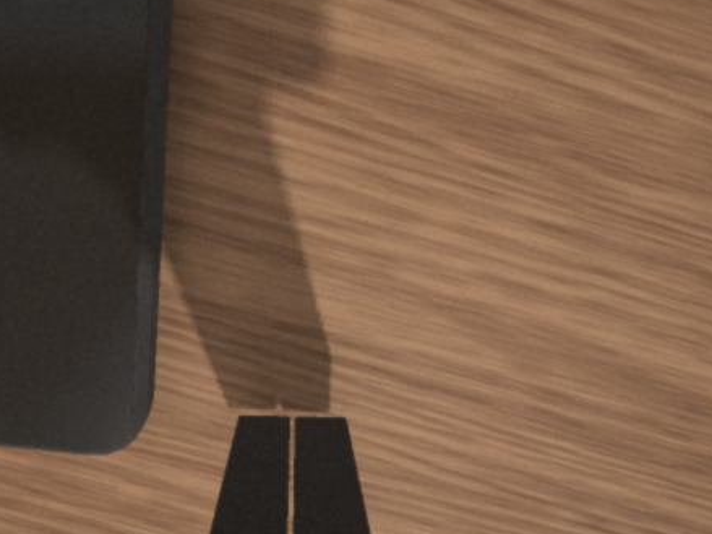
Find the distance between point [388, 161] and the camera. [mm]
100 mm
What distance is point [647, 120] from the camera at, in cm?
10.1 cm
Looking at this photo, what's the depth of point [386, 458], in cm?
11.6 cm
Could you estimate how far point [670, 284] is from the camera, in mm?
110 mm
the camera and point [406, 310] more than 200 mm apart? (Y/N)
N
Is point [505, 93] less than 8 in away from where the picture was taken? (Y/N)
Y
